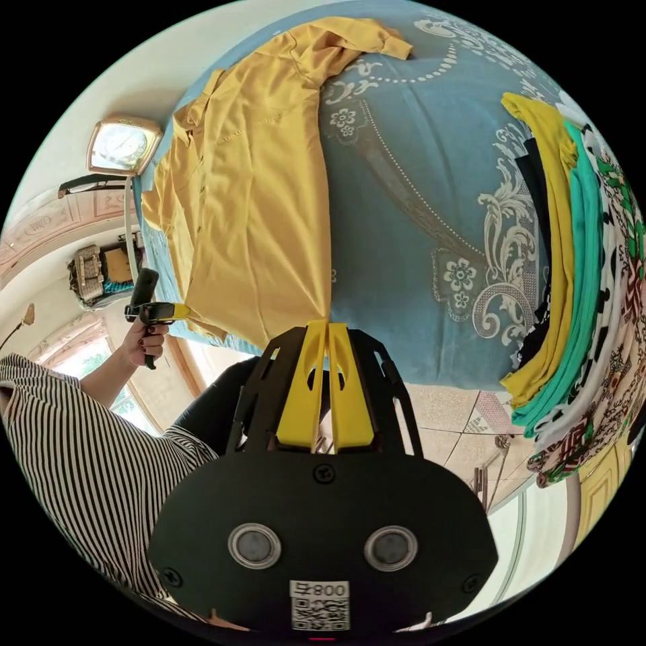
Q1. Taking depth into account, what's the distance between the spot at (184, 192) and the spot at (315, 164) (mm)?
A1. 416 millimeters.

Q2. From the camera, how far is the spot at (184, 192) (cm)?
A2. 33 centimeters.

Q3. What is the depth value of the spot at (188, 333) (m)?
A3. 0.59 meters.

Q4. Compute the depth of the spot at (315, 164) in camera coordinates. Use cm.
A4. 17 centimeters.

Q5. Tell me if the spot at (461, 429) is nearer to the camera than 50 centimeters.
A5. No.

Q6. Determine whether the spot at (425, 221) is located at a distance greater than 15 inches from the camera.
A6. No.

